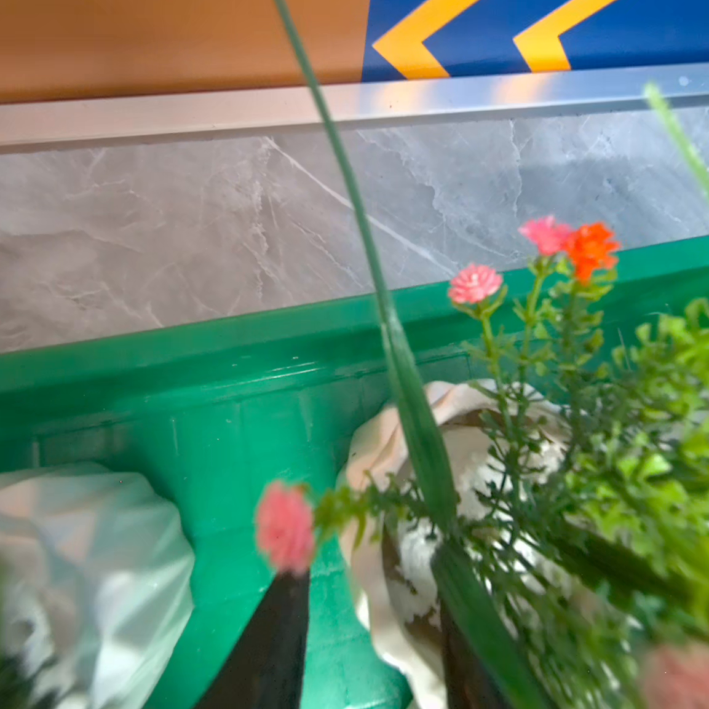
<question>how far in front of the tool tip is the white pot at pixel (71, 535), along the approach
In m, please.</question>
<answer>0.017</answer>
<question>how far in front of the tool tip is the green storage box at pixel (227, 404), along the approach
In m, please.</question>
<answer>0.090</answer>
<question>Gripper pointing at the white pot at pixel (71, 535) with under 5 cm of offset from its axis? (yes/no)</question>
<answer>No.</answer>
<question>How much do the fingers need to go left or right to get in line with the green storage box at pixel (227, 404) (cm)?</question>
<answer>left: 6.7</answer>
